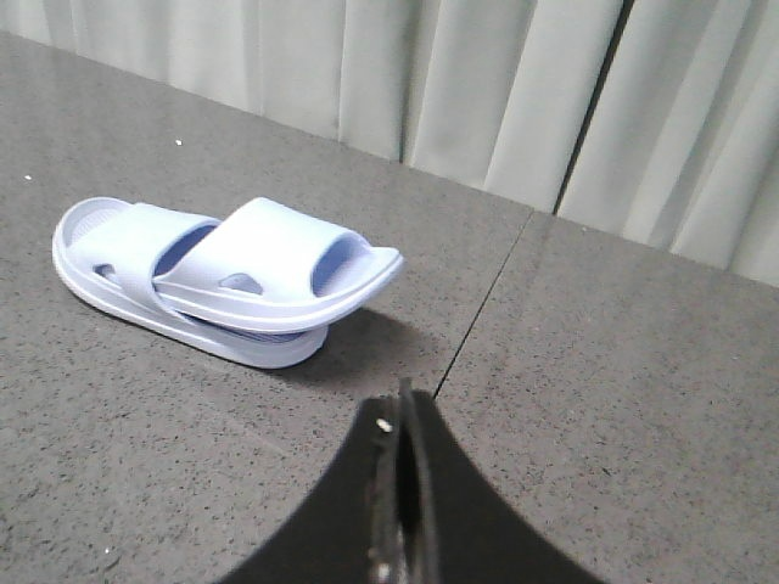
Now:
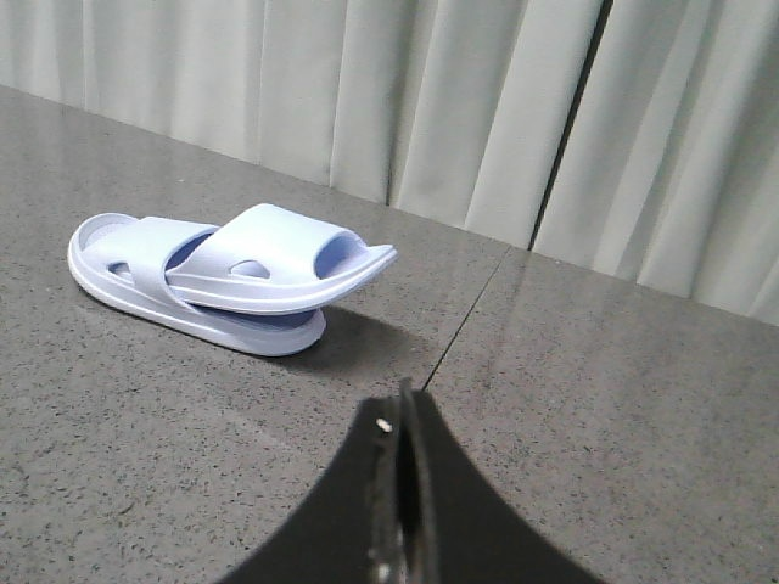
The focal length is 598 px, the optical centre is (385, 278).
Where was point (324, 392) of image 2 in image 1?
[325, 410]
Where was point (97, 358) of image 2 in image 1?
[86, 376]
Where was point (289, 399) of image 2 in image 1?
[287, 421]
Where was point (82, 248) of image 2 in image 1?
[66, 244]
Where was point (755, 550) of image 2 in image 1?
out of view
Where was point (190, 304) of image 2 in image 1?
[182, 314]
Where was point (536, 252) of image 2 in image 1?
[561, 217]
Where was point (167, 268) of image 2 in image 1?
[155, 274]
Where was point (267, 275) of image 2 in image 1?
[260, 291]
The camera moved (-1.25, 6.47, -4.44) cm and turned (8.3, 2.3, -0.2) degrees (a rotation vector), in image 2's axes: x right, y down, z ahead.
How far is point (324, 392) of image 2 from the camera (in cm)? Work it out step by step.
Match in image 1: (325, 410)
Lens distortion: small
With the camera's turn undone = (325, 410) rotated by (-8.3, -2.3, 0.2) degrees = (297, 505)
Shift in y = 505 - 392 = 113 px
Pixels from centre = 505 - 278 = 227 px
Depth = (focal length * move down - pixels from centre * move ahead) / shift = (598 * 6.47 - 227 * (-4.44)) / 113 = (3869.06 - (-1007.88)) / 113 = 4876.94 / 113 = 43.2 cm
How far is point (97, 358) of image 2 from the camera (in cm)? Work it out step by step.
Match in image 1: (86, 376)
Lens distortion: small
With the camera's turn undone = (86, 376) rotated by (-8.3, -2.3, 0.2) degrees = (43, 470)
Shift in y = 470 - 358 = 112 px
Pixels from centre = 470 - 278 = 192 px
Depth = (focal length * move down - pixels from centre * move ahead) / shift = (598 * 6.47 - 192 * (-4.44)) / 112 = (3869.06 - (-852.48)) / 112 = 4721.54 / 112 = 42.2 cm
